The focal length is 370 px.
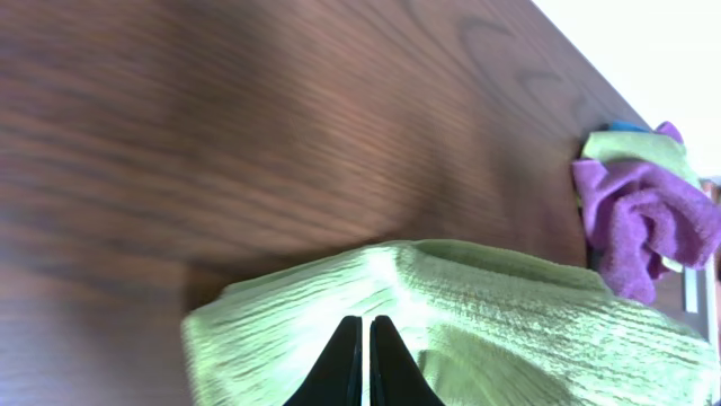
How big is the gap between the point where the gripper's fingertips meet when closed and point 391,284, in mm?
123

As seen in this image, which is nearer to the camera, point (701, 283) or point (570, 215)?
point (570, 215)

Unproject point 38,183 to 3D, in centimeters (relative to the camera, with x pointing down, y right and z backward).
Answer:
(-0.8, -13.4, -14.9)

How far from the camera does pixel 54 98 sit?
6.02 inches

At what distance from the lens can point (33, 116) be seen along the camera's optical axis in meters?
0.148

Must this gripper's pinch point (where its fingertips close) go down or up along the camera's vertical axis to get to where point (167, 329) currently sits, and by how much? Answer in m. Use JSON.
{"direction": "down", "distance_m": 0.027}

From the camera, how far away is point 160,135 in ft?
0.581

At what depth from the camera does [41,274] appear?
0.484 ft

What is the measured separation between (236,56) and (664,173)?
0.502 m

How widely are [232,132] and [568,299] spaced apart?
18.5cm

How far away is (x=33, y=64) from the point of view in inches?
5.88

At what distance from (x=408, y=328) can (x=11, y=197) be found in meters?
0.202

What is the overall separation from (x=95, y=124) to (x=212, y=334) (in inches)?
4.20

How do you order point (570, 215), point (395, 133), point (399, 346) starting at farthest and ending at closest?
point (570, 215)
point (395, 133)
point (399, 346)

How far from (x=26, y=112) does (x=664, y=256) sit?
0.697 metres

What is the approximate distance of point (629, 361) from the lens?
142 mm

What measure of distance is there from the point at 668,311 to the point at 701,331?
1.153ft

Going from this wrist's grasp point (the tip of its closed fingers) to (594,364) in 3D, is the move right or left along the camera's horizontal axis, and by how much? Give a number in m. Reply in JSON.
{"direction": "right", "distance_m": 0.095}

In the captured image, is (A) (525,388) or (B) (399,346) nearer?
(B) (399,346)

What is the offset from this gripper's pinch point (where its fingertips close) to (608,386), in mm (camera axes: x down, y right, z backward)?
(39, 98, -48)

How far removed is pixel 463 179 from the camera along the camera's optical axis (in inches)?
12.68

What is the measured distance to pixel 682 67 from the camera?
55.2 cm

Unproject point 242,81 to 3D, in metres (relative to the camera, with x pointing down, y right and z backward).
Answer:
(-0.068, -0.068, -0.203)

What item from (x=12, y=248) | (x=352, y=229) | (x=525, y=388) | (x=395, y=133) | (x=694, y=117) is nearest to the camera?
(x=12, y=248)

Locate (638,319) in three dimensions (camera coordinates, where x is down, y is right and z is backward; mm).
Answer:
(46, 109, -144)

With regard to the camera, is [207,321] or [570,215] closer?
[207,321]

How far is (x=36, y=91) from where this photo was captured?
150 millimetres
